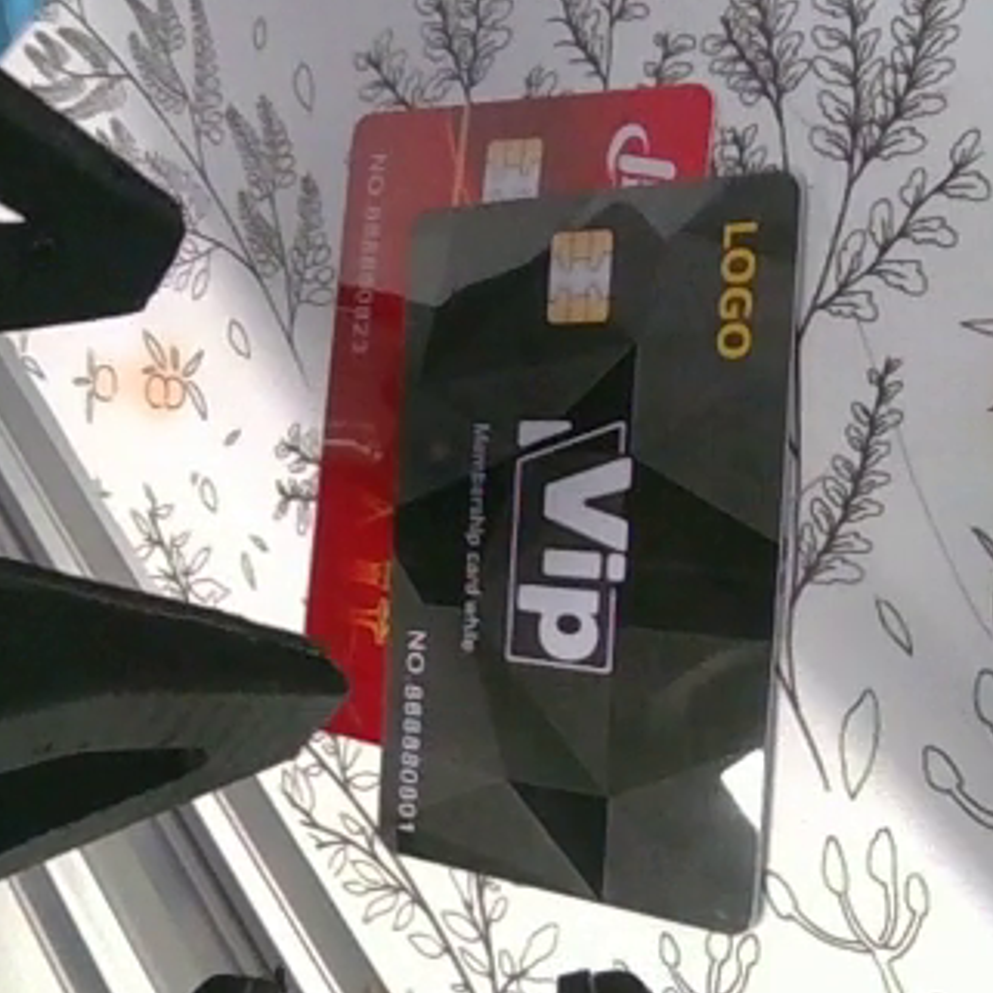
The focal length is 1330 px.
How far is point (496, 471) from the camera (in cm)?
16.9
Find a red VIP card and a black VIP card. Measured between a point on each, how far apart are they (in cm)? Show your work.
Red VIP card: pixel (555, 143), depth: about 16.4 cm
Black VIP card: pixel (601, 310), depth: about 16.0 cm
Difference in the image plane: about 2.2 cm
Depth difference = 16.4 - 16.0 = 0.4 cm
Distance = sqrt(difference in the image plane^2 + depth difference^2) = sqrt(2.2^2 + 0.4^2) = 2.2 cm
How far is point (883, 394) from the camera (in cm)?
14.1
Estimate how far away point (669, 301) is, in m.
0.15
